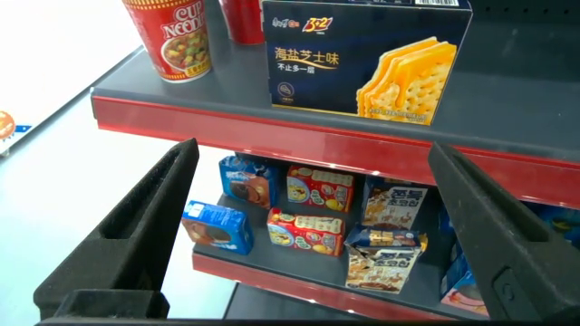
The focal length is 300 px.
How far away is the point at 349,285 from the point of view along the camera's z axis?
550mm

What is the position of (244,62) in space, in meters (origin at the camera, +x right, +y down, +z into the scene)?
(-0.055, -0.129, 0.365)

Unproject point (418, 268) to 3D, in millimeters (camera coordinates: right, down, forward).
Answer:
(252, 198, 576)

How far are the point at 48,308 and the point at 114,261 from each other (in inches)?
0.59

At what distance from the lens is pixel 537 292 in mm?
70

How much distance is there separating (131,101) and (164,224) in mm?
282

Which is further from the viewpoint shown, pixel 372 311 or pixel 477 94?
pixel 372 311

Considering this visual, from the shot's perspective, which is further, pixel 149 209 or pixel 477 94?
pixel 477 94

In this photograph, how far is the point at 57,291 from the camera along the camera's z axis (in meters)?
0.066

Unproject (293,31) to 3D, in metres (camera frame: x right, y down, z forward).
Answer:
(0.003, -0.114, 0.247)

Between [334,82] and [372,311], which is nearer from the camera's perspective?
[334,82]

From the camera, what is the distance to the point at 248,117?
30.1 cm

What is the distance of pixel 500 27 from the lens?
0.377m

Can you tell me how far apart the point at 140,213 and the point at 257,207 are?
0.588 m

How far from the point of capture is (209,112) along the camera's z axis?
0.310 metres

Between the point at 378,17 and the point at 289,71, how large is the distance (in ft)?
0.287

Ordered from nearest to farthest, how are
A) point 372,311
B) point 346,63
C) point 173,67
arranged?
point 346,63
point 173,67
point 372,311

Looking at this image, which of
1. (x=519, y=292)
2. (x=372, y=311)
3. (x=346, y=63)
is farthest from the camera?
(x=372, y=311)

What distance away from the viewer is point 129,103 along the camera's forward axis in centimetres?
32.8

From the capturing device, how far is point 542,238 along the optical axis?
0.079m

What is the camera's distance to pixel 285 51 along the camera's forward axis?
26.1cm

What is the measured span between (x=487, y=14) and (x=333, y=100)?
28.8 centimetres
